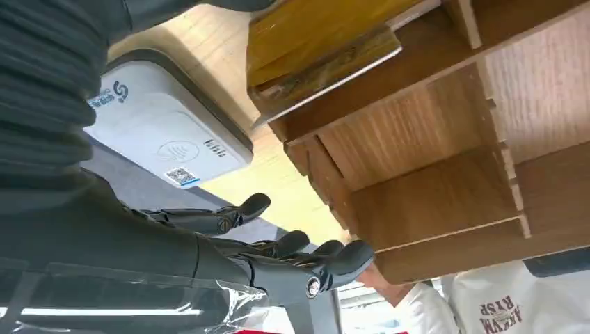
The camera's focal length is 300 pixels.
(1) How far is the surface at (325, 316) from where the picture was taken? Tell me briefly.
Solution: I'd say 54.3 inches.
(2) How far is the surface at (552, 271) from where the picture was taken? Tell me briefly.
Solution: I'd say 12.9 inches.
(3) How far is the surface at (451, 29) from where the picture was taken? Tell me briefly.
Solution: I'd say 5.4 inches.
